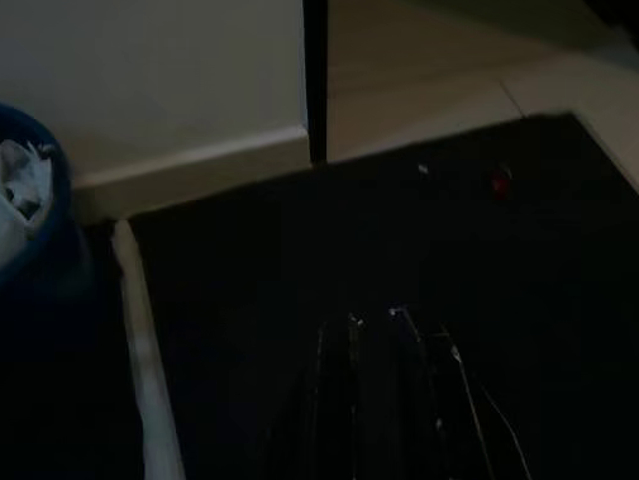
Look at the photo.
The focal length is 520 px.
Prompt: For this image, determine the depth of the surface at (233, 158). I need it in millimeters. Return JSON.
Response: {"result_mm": 879}

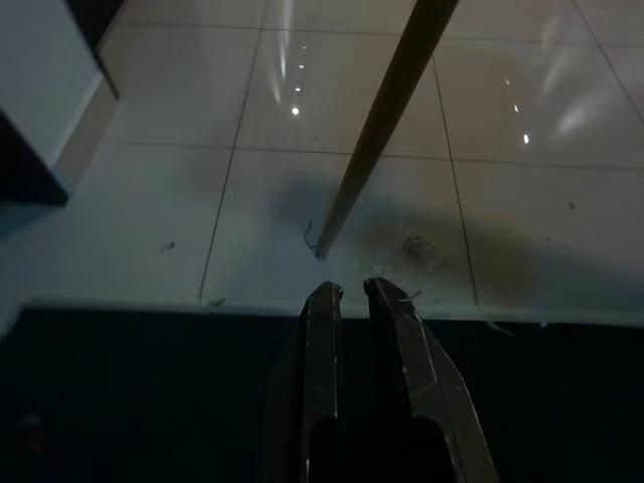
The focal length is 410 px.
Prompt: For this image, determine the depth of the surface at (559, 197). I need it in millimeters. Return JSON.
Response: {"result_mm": 994}

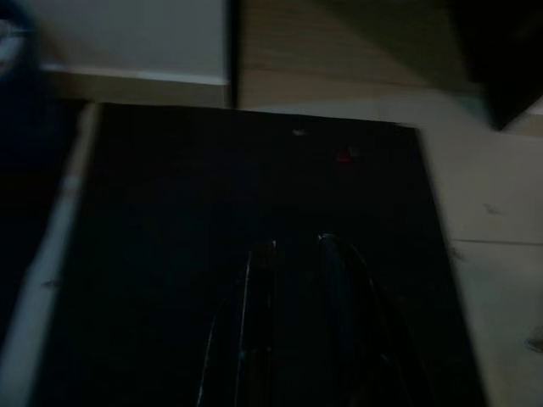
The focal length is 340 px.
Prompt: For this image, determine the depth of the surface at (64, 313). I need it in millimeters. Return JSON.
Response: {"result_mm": 677}

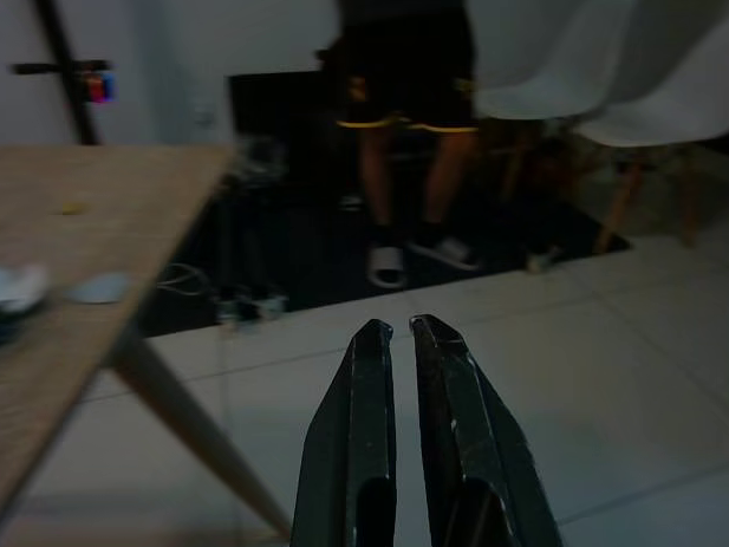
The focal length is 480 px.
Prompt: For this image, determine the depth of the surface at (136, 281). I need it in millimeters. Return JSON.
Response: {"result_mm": 333}

